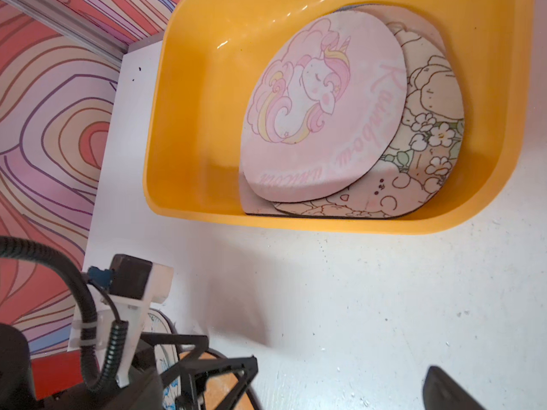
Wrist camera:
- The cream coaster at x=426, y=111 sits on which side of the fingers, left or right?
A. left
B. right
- B.
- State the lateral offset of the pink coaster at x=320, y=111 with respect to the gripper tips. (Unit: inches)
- Right: 0.7 inches
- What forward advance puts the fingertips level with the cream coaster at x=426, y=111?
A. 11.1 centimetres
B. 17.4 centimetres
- B.
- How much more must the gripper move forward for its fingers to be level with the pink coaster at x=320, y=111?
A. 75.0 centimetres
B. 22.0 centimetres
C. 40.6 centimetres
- B.
